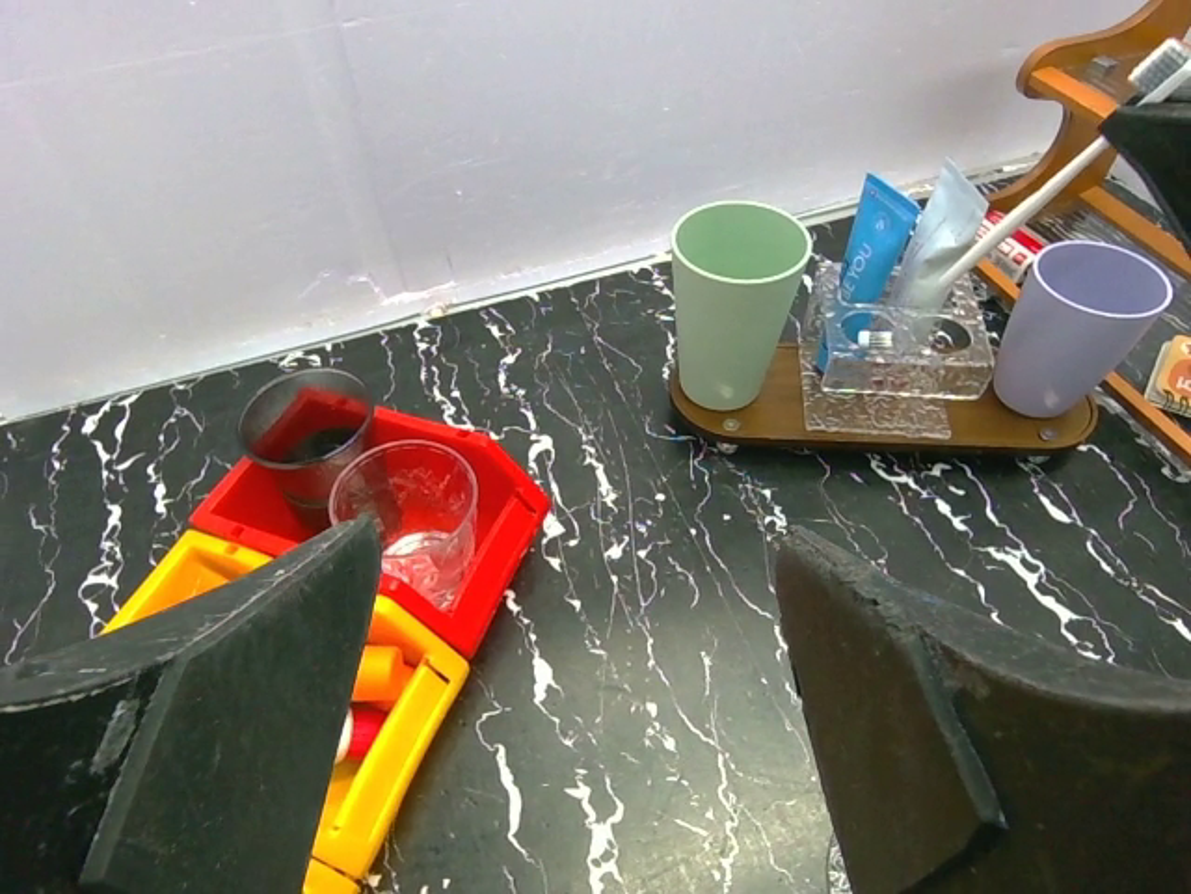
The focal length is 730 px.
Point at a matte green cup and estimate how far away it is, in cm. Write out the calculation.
Position in the image: (741, 252)
Edge pixels: (690, 398), (754, 203)
Span in pixels = √((754 − 690)² + (398 − 203)²) = 205 px
Real span ≈ 14.0 cm
Depth = focal length × real span ÷ span in pixels = 730 × 14.0 ÷ 205 = 49.9 cm
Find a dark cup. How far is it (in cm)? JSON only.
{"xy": [304, 427], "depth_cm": 48.1}
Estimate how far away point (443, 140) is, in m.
0.589
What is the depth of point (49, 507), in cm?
54.0
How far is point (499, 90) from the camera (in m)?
0.576
